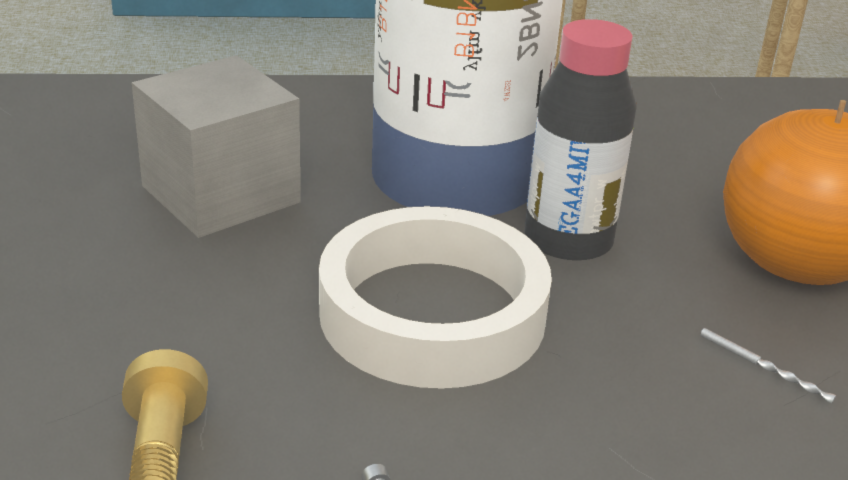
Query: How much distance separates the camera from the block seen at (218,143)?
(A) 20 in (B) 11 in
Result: A
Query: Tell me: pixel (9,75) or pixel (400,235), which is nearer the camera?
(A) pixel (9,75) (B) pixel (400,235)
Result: B
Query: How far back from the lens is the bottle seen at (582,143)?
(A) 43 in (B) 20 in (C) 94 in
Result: B
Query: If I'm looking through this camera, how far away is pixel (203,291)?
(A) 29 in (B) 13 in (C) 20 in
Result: C
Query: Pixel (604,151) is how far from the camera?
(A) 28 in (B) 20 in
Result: B
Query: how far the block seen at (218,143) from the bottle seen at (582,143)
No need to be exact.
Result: 6 in.
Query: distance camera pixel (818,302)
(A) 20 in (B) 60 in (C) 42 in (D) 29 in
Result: A
